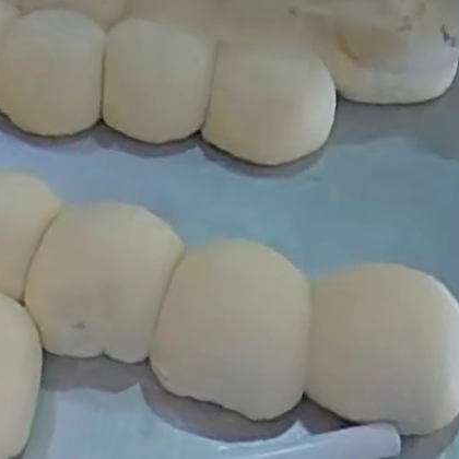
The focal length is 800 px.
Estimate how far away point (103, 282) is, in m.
0.537
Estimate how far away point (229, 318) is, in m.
0.523
